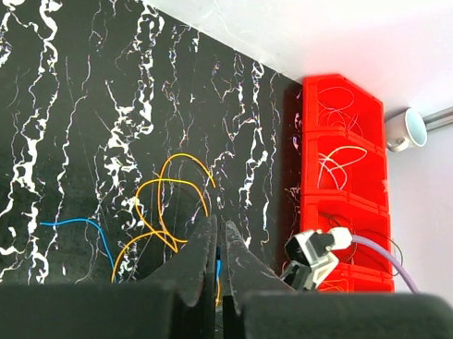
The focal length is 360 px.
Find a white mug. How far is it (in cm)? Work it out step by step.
Location: (406, 131)
Opposite edges: (401, 112), (408, 146)
Size in the image = sqrt((408 - 401)^2 + (146 - 112)^2) = 35 px
Real size ≈ 7.4 cm
Distance = focal length * real size / size in the image = 360 * 7.4 / 35 = 76.1 cm
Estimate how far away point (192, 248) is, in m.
0.107
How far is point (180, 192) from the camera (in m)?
0.516
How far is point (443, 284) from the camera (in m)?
0.724
